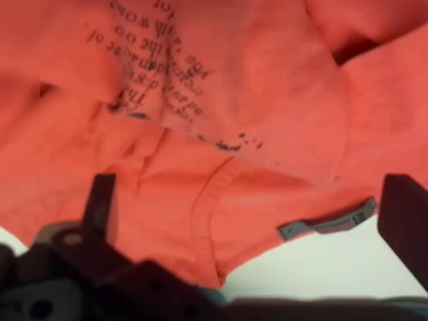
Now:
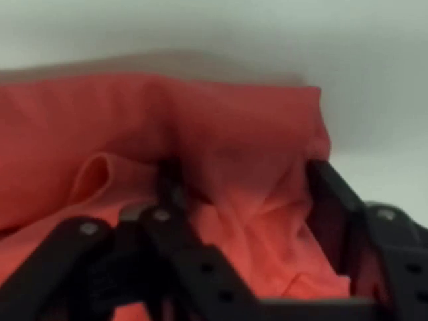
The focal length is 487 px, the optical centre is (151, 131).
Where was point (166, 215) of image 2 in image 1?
on the gripper
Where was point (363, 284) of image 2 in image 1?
on the gripper
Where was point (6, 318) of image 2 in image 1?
on the gripper
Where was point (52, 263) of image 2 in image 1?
on the gripper
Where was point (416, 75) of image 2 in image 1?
out of view
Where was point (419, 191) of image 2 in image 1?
out of view
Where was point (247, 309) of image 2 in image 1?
on the gripper
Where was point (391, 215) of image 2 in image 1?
on the gripper
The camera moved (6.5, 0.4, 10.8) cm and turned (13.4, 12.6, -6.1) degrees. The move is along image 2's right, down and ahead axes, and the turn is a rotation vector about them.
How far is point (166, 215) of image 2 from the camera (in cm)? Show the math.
In image 1: it moves with the camera, so can't triangulate
Depth: about 12.5 cm
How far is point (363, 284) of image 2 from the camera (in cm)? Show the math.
In image 1: it moves with the camera, so can't triangulate
Depth: about 11.5 cm
